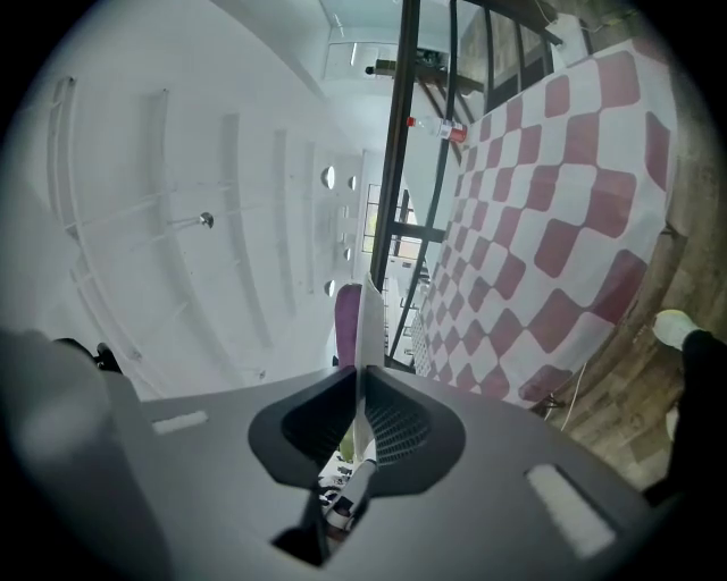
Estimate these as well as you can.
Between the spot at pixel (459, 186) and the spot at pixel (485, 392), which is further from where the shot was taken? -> The spot at pixel (459, 186)
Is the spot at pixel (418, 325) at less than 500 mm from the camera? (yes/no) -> No
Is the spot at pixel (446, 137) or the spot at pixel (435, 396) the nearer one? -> The spot at pixel (435, 396)
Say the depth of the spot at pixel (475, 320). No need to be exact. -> 398 mm
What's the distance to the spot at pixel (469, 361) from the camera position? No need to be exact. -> 385 mm
